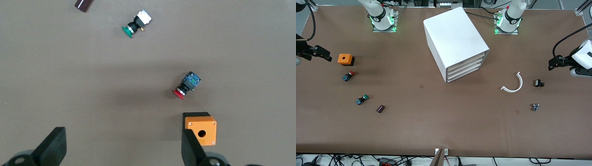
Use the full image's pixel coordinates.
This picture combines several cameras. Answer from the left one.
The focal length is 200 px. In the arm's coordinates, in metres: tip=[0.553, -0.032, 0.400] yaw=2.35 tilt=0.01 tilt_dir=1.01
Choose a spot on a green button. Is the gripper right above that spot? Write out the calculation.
Green button: pixel (137, 24)
Going straight down, the gripper lands at: (133, 64)
Offset right in the image ≈ 0.013 m
Offset up in the image ≈ 0.111 m
Image right, in the arm's axes = (cos(yaw), sin(yaw)) = (cos(2.35), sin(2.35)) = (-0.703, 0.711)
Image up, in the arm's axes = (-sin(yaw), cos(yaw)) = (-0.711, -0.703)
Move = offset right × image right + offset up × image up = 0.013 × (-0.703, 0.711) + 0.111 × (-0.711, -0.703) = (-0.088, -0.069) m
Goal = tip + move = (0.553, -0.032) + (-0.088, -0.069) = (0.465, -0.101) m
Distance to move = √((-0.088)² + (-0.069)²) = 0.112 m
Lined up (within 0.02 m)? 0.112 ≥ 0.02, so no
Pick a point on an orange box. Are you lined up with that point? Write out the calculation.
Orange box: pixel (200, 129)
Going straight down, the gripper lands at: (133, 64)
Offset right in the image ≈ 0.179 m
Offset up in the image ≈ -0.170 m
Image right, in the arm's axes = (cos(yaw), sin(yaw)) = (cos(2.35), sin(2.35)) = (-0.703, 0.711)
Image up, in the arm's axes = (-sin(yaw), cos(yaw)) = (-0.711, -0.703)
Move = offset right × image right + offset up × image up = 0.179 × (-0.703, 0.711) + (-0.170) × (-0.711, -0.703) = (-0.005, 0.247) m
Goal = tip + move = (0.553, -0.032) + (-0.005, 0.247) = (0.548, 0.215) m
Distance to move = √((-0.005)² + 0.247²) = 0.247 m
Lined up (within 0.02 m)? 0.247 ≥ 0.02, so no
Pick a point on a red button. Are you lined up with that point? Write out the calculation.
Red button: pixel (186, 85)
Going straight down, the gripper lands at: (133, 64)
Offset right in the image ≈ 0.147 m
Offset up in the image ≈ -0.059 m
Image right, in the arm's axes = (cos(yaw), sin(yaw)) = (cos(2.35), sin(2.35)) = (-0.703, 0.711)
Image up, in the arm's axes = (-sin(yaw), cos(yaw)) = (-0.711, -0.703)
Move = offset right × image right + offset up × image up = 0.147 × (-0.703, 0.711) + (-0.059) × (-0.711, -0.703) = (-0.061, 0.146) m
Goal = tip + move = (0.553, -0.032) + (-0.061, 0.146) = (0.492, 0.114) m
Distance to move = √((-0.061)² + 0.146²) = 0.158 m
Lined up (within 0.02 m)? 0.158 ≥ 0.02, so no
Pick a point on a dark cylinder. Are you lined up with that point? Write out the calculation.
Dark cylinder: pixel (84, 0)
Going straight down, the gripper lands at: (133, 64)
Offset right in the image ≈ -0.124 m
Offset up in the image ≈ 0.173 m
Image right, in the arm's axes = (cos(yaw), sin(yaw)) = (cos(2.35), sin(2.35)) = (-0.703, 0.711)
Image up, in the arm's axes = (-sin(yaw), cos(yaw)) = (-0.711, -0.703)
Move = offset right × image right + offset up × image up = -0.124 × (-0.703, 0.711) + 0.173 × (-0.711, -0.703) = (-0.036, -0.210) m
Goal = tip + move = (0.553, -0.032) + (-0.036, -0.210) = (0.517, -0.242) m
Distance to move = √((-0.036)² + (-0.210)²) = 0.213 m
Lined up (within 0.02 m)? 0.213 ≥ 0.02, so no
